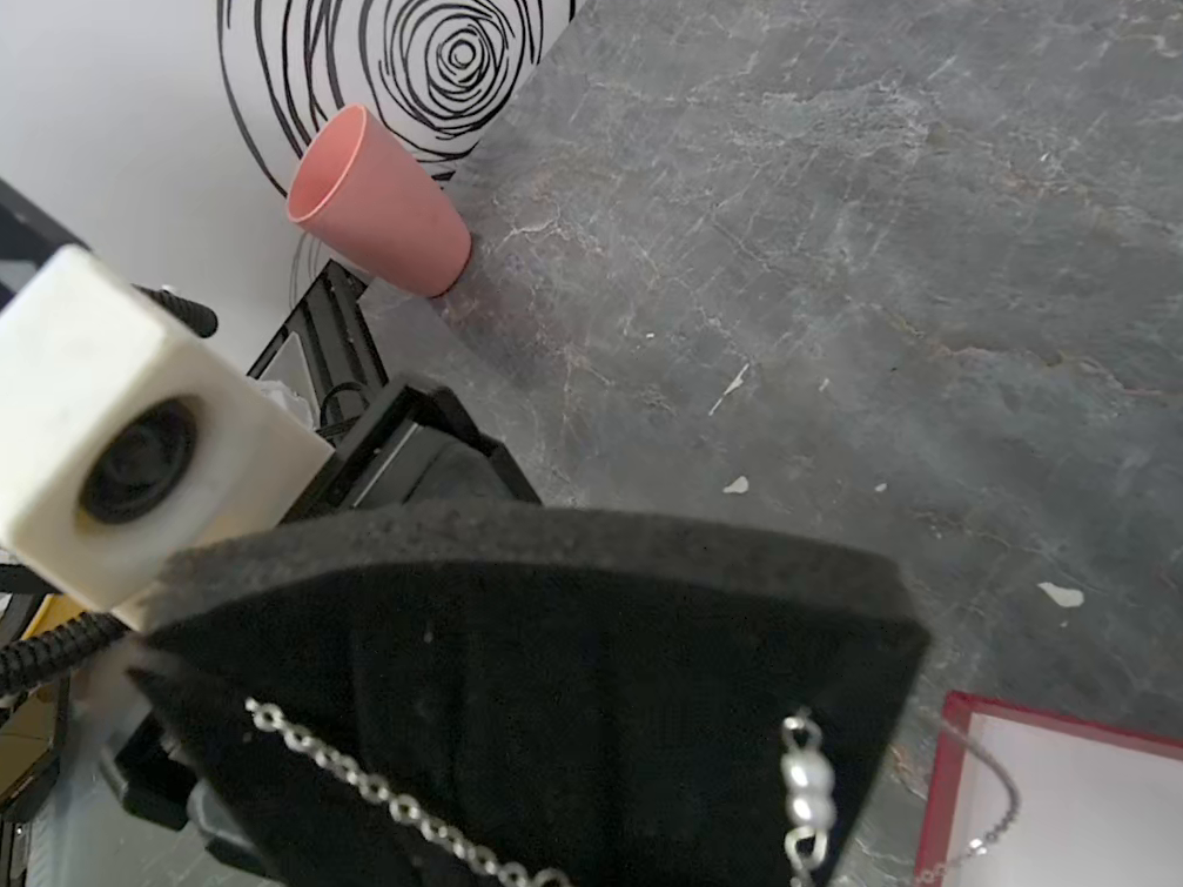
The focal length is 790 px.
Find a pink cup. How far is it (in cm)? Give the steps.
Position in the image: (368, 197)
Edges: (340, 253), (423, 170)
Apparent size = √((423 - 340)² + (253 - 170)²) = 117 px
True size ≈ 7.0 cm
Distance from the camera = focal length × true size / apparent size = 790 × 7.0 / 117 = 47.3 cm
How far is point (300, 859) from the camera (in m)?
0.083
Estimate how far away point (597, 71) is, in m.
0.503
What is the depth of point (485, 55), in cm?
61.4
